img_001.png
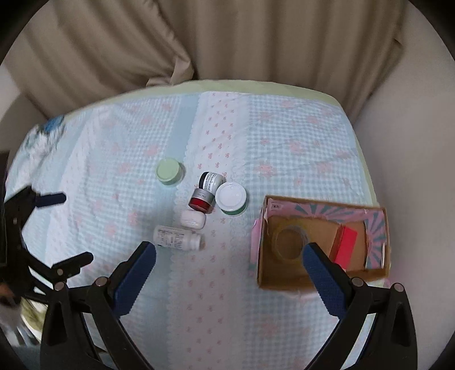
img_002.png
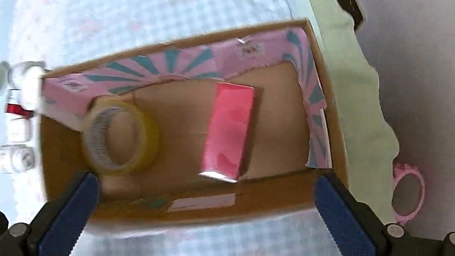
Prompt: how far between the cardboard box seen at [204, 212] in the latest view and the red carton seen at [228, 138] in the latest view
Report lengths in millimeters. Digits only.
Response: 84

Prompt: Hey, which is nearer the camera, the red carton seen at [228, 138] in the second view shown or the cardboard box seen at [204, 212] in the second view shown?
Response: cardboard box

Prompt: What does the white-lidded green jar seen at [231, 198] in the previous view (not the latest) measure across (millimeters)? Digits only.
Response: 70

